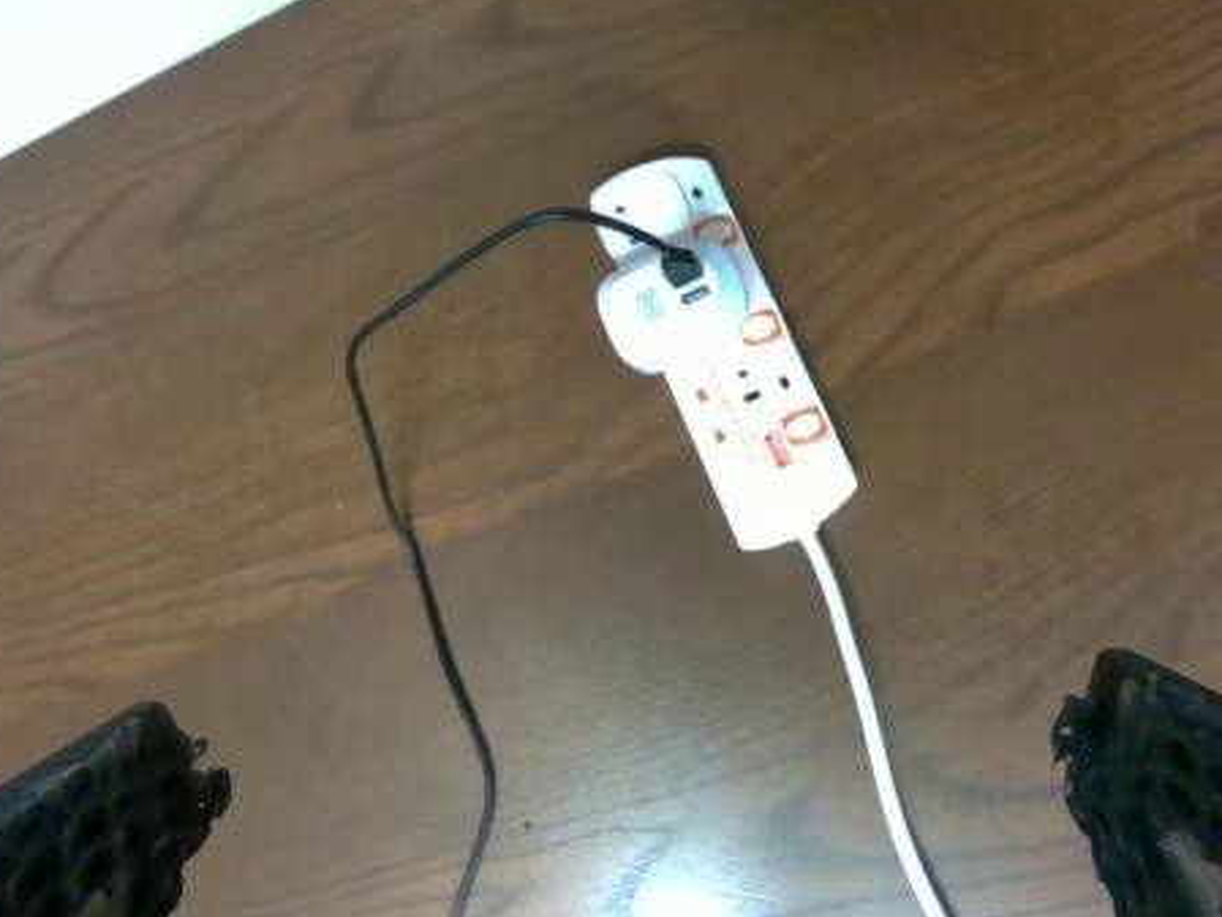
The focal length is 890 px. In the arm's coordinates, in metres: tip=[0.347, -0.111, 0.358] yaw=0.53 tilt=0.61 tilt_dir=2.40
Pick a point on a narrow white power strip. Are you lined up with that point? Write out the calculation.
Narrow white power strip: at (695, 322)
Where the gripper would land, going straight down: (750, 607)
Gap right in the image ≈ -0.021 m
Gap up in the image ≈ 0.134 m
Image right, in the arm's axes = (cos(yaw), sin(yaw)) = (cos(0.53), sin(0.53)) = (0.863, 0.506)
Image up, in the arm's axes = (-sin(yaw), cos(yaw)) = (-0.506, 0.863)
Move = gap right · image right + gap up · image up = -0.021 · (0.863, 0.506) + 0.134 · (-0.506, 0.863) = (-0.086, 0.105) m
New position = tip + move = (0.347, -0.111) + (-0.086, 0.105) = (0.261, -0.006) m
Length of the move = √((-0.086)² + 0.105²) = 0.136 m
Lined up (within 0.02 m)? 0.136 ≥ 0.02, so no
